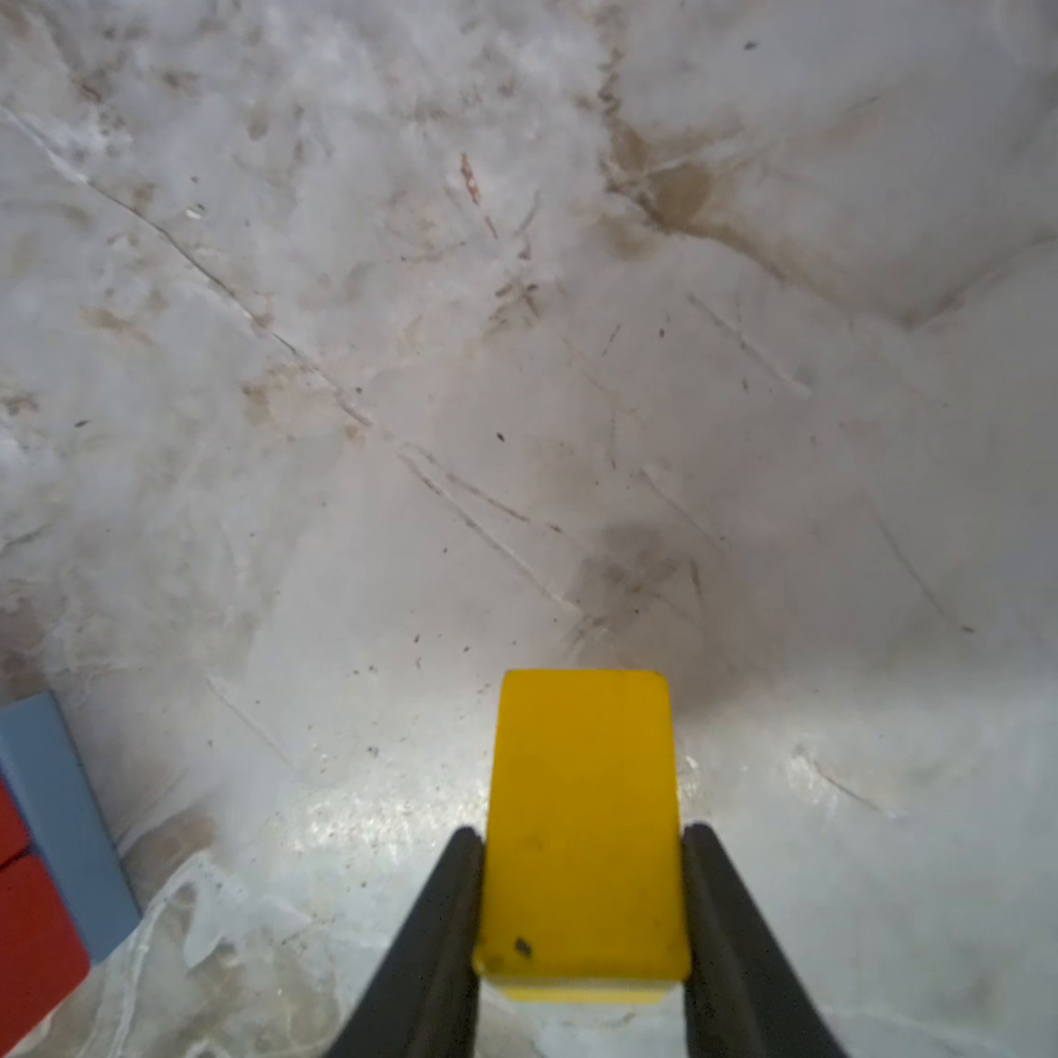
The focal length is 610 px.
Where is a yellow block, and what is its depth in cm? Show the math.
Position in the image: (580, 886)
Edges: (487, 836), (679, 836)
Apparent size = 679 − 487 = 192 px
Actual size ≈ 2.8 cm
Distance = focal length × actual size ÷ apparent size = 610 × 2.8 ÷ 192 = 8.9 cm
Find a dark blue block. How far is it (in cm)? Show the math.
Position in the image: (25, 731)
Edges: (12, 705), (124, 937)
Apparent size = √((124 − 12)² + (937 − 705)²) = 258 px
Actual size ≈ 6.0 cm
Distance = focal length × actual size ÷ apparent size = 610 × 6.0 ÷ 258 = 14.2 cm
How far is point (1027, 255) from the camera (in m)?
0.115
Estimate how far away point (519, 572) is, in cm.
13.3
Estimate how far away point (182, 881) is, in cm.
15.2
